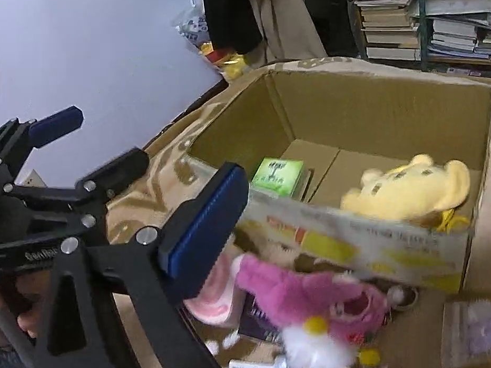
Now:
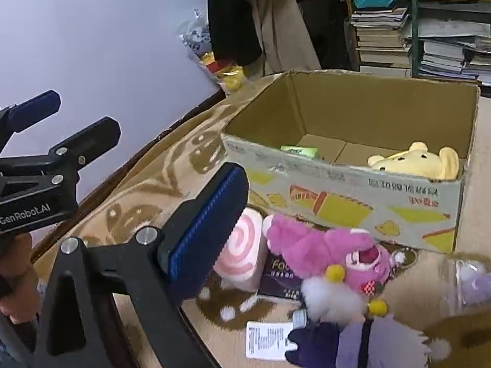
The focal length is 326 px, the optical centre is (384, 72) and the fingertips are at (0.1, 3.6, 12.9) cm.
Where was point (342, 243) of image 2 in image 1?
[324, 292]
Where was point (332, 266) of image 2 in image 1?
[312, 317]
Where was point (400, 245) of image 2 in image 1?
[398, 282]
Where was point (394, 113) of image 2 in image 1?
[395, 116]
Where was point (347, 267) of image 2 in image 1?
[330, 319]
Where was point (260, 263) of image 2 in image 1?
[238, 303]
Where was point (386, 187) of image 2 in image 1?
[372, 233]
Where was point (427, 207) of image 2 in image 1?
[426, 254]
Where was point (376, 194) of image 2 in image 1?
[362, 237]
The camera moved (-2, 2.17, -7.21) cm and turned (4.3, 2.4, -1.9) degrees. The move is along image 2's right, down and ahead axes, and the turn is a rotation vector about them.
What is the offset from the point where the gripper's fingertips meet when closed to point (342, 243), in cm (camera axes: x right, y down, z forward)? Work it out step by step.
Match in image 1: (324, 292)
Lens distortion: too large to triangulate
Depth by eye ≈ 24.4 cm
Right of the camera ≈ -3.5 cm
Down from the camera ≈ 14.3 cm
Offset = (right, down, depth) - fingertips = (-3.5, 14.3, 24.4) - (0.1, 3.6, 12.9) = (-3.6, 10.7, 11.5) cm
Between the fingers? no
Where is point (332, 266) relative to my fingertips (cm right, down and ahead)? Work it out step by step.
Match in image 1: (312, 317)
Lens distortion: too large to triangulate
Depth by eye ≈ 23.2 cm
Right of the camera ≈ -4.3 cm
Down from the camera ≈ 16.0 cm
Offset = (right, down, depth) - fingertips = (-4.3, 16.0, 23.2) - (0.1, 3.6, 12.9) = (-4.4, 12.4, 10.3) cm
Between the fingers? no
